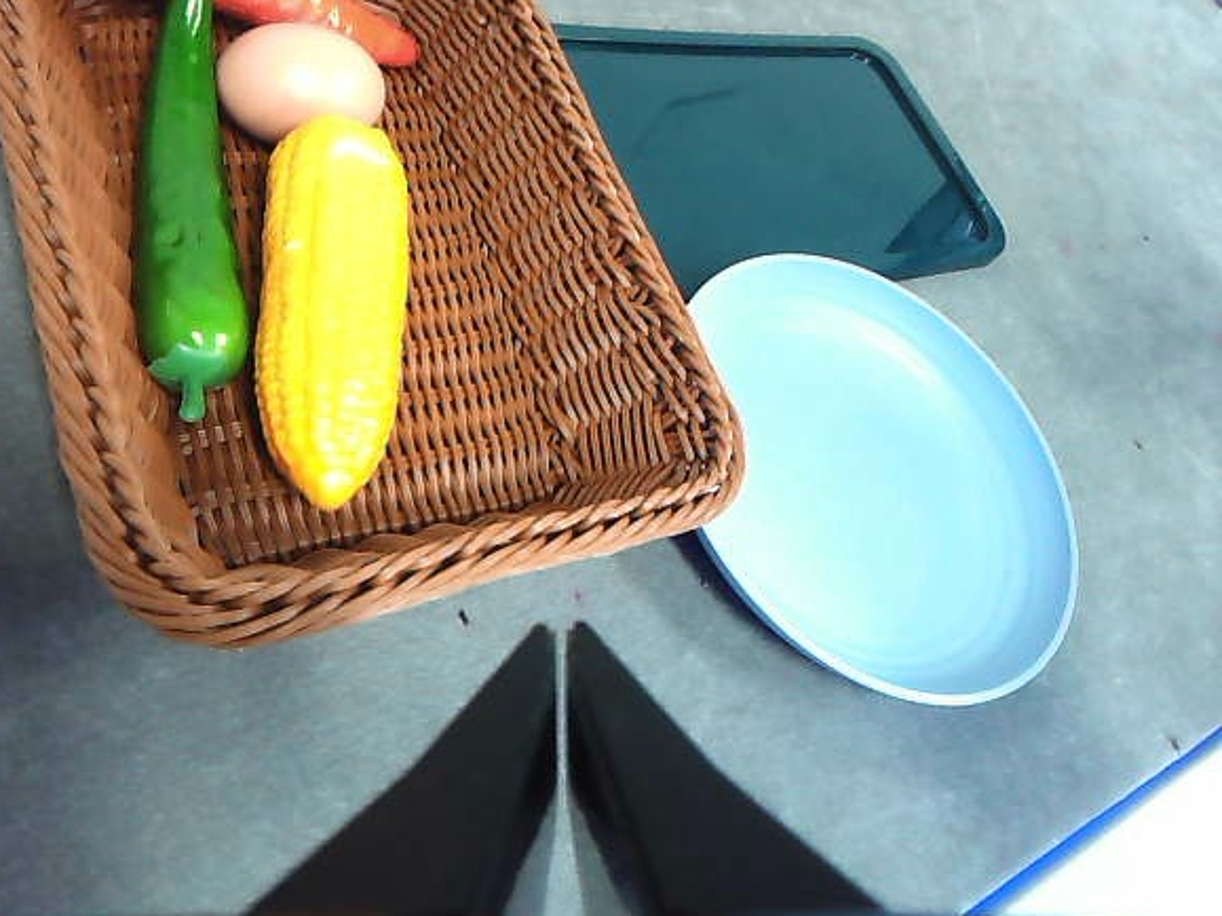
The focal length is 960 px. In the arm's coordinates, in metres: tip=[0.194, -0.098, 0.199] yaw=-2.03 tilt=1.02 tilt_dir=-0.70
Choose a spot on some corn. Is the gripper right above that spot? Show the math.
Corn: pixel (332, 304)
Spot straight below the gripper: (332, 893)
Offset right in the image ≈ -0.032 m
Offset up in the image ≈ 0.150 m
Image right, in the arm's axes = (cos(yaw), sin(yaw)) = (cos(-2.03), sin(-2.03)) = (-0.443, -0.896)
Image up, in the arm's axes = (-sin(yaw), cos(yaw)) = (0.896, -0.443)
Move = offset right × image right + offset up × image up = -0.032 × (-0.443, -0.896) + 0.150 × (0.896, -0.443) = (0.149, -0.038) m
Goal = tip + move = (0.194, -0.098) + (0.149, -0.038) = (0.343, -0.136) m
Length of the move = √(0.149² + (-0.038)²) = 0.154 m
Lined up (within 0.02 m)? 0.154 ≥ 0.02, so no
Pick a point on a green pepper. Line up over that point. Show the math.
Green pepper: pixel (184, 229)
Spot straight below the gripper: (332, 893)
Offset right in the image ≈ -0.078 m
Offset up in the image ≈ 0.176 m
Image right, in the arm's axes = (cos(yaw), sin(yaw)) = (cos(-2.03), sin(-2.03)) = (-0.443, -0.896)
Image up, in the arm's axes = (-sin(yaw), cos(yaw)) = (0.896, -0.443)
Move = offset right × image right + offset up × image up = -0.078 × (-0.443, -0.896) + 0.176 × (0.896, -0.443) = (0.192, -0.008) m
Goal = tip + move = (0.194, -0.098) + (0.192, -0.008) = (0.386, -0.106) m
Length of the move = √(0.192² + (-0.008)²) = 0.192 m
Lined up before moving (within 0.02 m)? 0.192 ≥ 0.02, so no
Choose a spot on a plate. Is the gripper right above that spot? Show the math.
Plate: pixel (885, 484)
Spot straight below the gripper: (332, 893)
Offset right in the image ≈ 0.220 m
Offset up in the image ≈ 0.173 m
Image right, in the arm's axes = (cos(yaw), sin(yaw)) = (cos(-2.03), sin(-2.03)) = (-0.443, -0.896)
Image up, in the arm's axes = (-sin(yaw), cos(yaw)) = (0.896, -0.443)
Move = offset right × image right + offset up × image up = 0.220 × (-0.443, -0.896) + 0.173 × (0.896, -0.443) = (0.058, -0.274) m
Goal = tip + move = (0.194, -0.098) + (0.058, -0.274) = (0.252, -0.372) m
Length of the move = √(0.058² + (-0.274)²) = 0.280 m
Lined up (within 0.02 m)? 0.280 ≥ 0.02, so no
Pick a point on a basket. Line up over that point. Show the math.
Basket: pixel (568, 364)
Spot straight below the gripper: (332, 893)
Offset right in the image ≈ 0.058 m
Offset up in the image ≈ 0.175 m
Image right, in the arm's axes = (cos(yaw), sin(yaw)) = (cos(-2.03), sin(-2.03)) = (-0.443, -0.896)
Image up, in the arm's axes = (-sin(yaw), cos(yaw)) = (0.896, -0.443)
Move = offset right × image right + offset up × image up = 0.058 × (-0.443, -0.896) + 0.175 × (0.896, -0.443) = (0.131, -0.129) m
Goal = tip + move = (0.194, -0.098) + (0.131, -0.129) = (0.325, -0.227) m
Length of the move = √(0.131² + (-0.129)²) = 0.184 m
Lined up before moving (within 0.02 m)? 0.184 ≥ 0.02, so no
